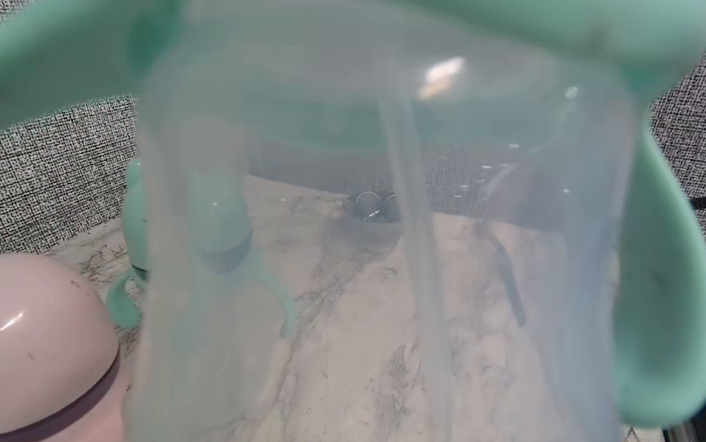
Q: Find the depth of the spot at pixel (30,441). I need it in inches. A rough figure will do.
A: 6 in
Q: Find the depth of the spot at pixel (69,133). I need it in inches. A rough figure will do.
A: 22 in
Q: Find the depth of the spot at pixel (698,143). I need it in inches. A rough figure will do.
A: 21 in
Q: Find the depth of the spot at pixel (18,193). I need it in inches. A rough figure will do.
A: 20 in
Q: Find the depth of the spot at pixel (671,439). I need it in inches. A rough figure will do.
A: 12 in
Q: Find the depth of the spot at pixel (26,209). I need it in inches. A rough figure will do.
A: 20 in
